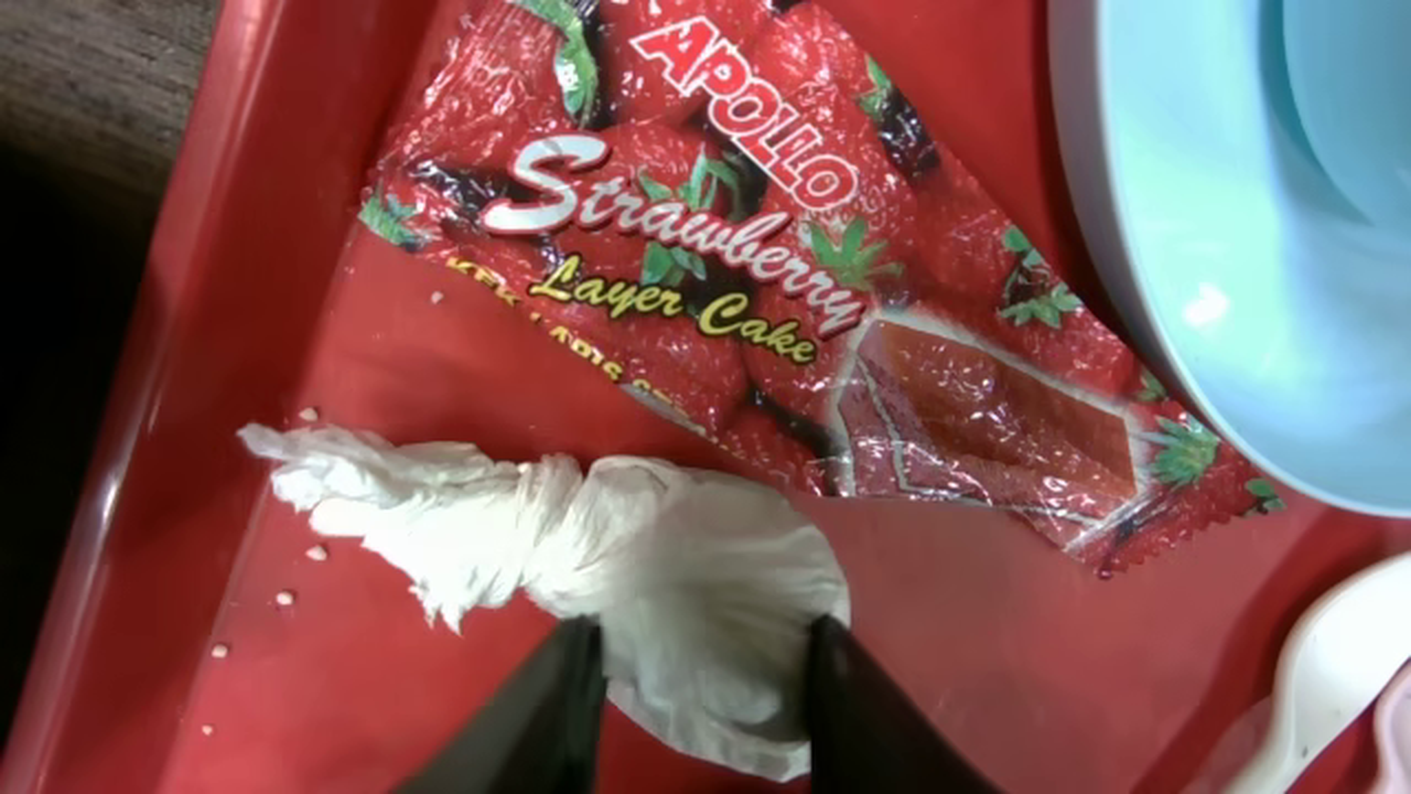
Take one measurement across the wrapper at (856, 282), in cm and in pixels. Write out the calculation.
Physical size ≈ 5.1 cm
Edge pixels: (745, 459), (944, 144)
Apparent size = √((944 − 745)² + (459 − 144)²) = 373 px
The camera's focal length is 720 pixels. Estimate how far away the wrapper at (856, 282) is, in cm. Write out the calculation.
Distance = focal length × physical size ÷ apparent size = 720 × 5.1 ÷ 373 = 9.8 cm
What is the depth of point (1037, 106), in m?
0.107
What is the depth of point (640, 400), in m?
0.104
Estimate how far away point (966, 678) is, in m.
0.138
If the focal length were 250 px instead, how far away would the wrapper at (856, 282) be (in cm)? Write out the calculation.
Distance = focal length × physical size ÷ apparent size = 250 × 5.1 ÷ 373 = 3.4 cm
